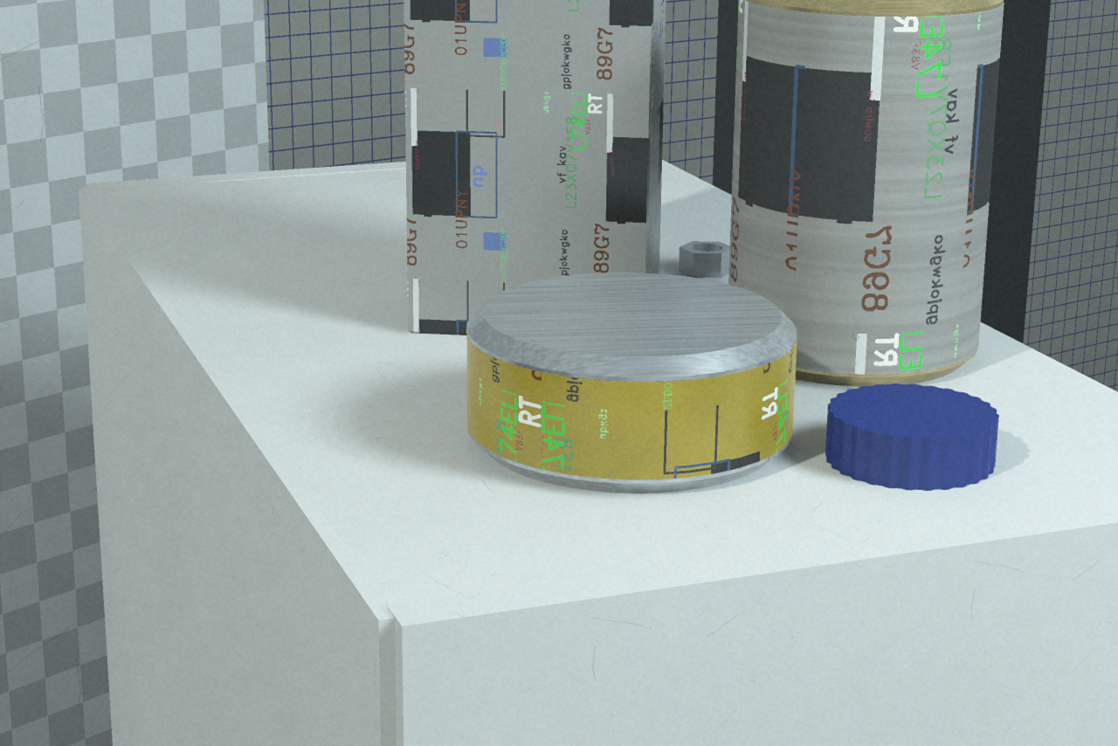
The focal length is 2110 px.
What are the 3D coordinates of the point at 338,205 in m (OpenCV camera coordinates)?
(-0.084, -0.063, 0.801)

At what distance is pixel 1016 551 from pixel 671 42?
9.912 feet

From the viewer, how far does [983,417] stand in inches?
20.91

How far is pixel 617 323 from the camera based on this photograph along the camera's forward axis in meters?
0.532

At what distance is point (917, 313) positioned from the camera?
59.0cm

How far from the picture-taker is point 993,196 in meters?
1.796

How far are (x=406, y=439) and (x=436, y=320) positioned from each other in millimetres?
95

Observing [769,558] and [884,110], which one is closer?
[769,558]

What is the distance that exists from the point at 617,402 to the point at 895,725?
10.0cm

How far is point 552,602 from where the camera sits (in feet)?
1.488

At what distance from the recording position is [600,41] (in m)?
0.609

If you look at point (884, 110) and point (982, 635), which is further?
point (884, 110)

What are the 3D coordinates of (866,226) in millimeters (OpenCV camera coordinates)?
(85, -40, 580)

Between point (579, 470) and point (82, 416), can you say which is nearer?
point (579, 470)

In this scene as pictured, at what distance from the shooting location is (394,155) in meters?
3.212

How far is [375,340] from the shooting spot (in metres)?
0.636

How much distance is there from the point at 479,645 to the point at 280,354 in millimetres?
195
